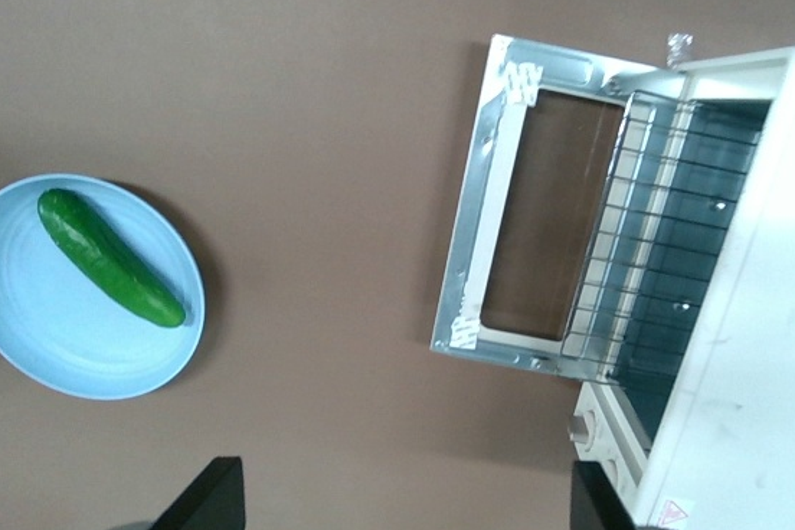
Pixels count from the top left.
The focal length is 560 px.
Prompt: Determine the physical width of the cucumber at pixel <74, 225>. Measure in m. Roughly is fine.
Response: 0.04

Prompt: Kindly provide the distance between the plate at pixel <69, 337> and the cucumber at pixel <74, 225>. Measure in m. Roughly is fine.
Response: 0.14

Prompt: What is the length of the cucumber at pixel <74, 225> at its widest or tallest, whichever is longer, in m? Roughly is fine.
Response: 0.16

Prompt: Give the depth of the plate at pixel <69, 337> relative to the camera. Measure in m. Roughly is fine.
Response: 0.56

